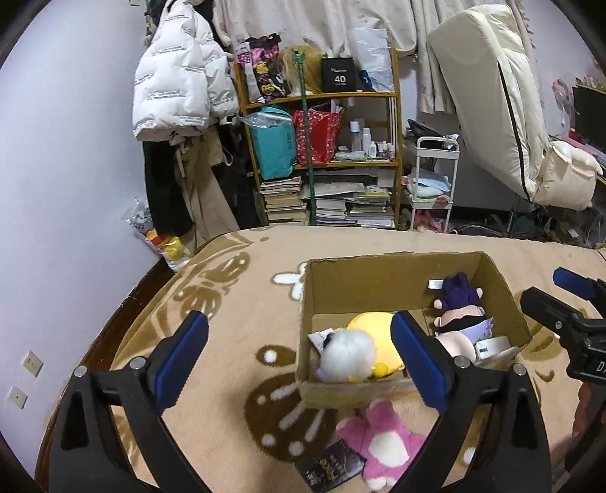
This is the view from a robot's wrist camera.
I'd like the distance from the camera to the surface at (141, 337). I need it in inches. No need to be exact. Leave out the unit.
13

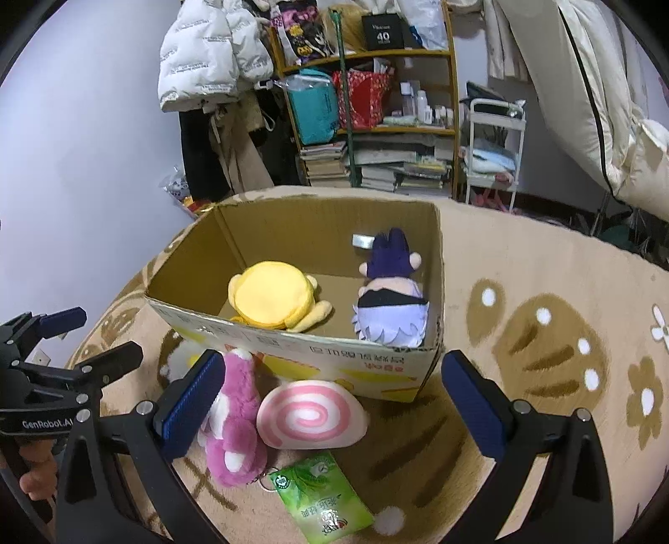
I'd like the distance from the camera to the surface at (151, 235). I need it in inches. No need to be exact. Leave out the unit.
40

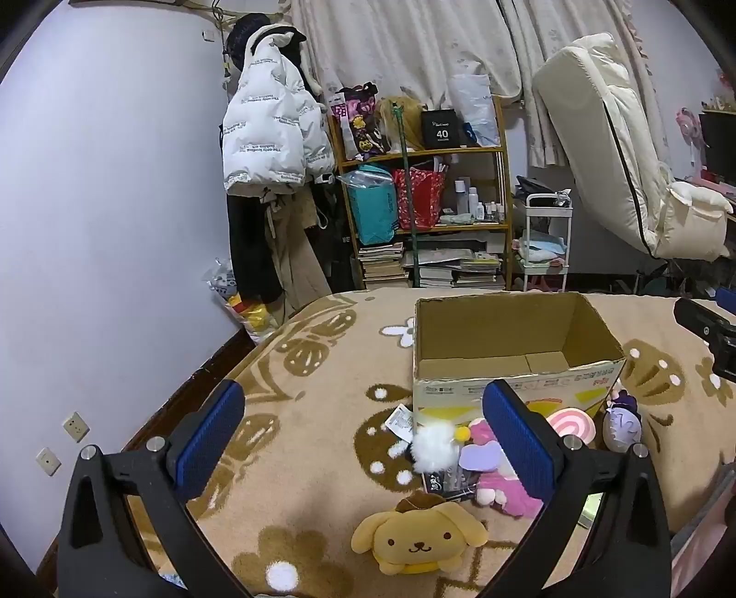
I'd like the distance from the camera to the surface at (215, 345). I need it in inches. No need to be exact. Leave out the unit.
46

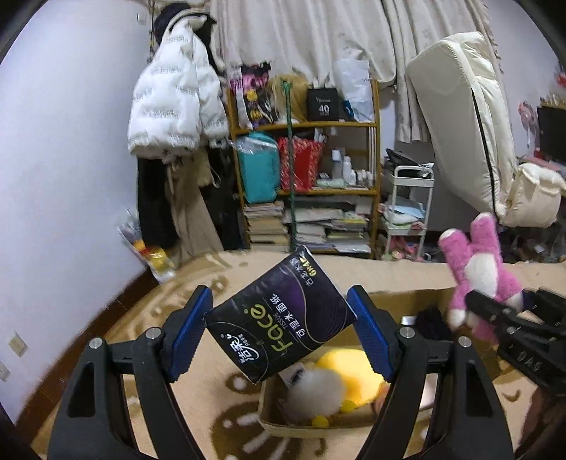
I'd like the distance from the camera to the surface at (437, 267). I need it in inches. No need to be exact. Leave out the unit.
17

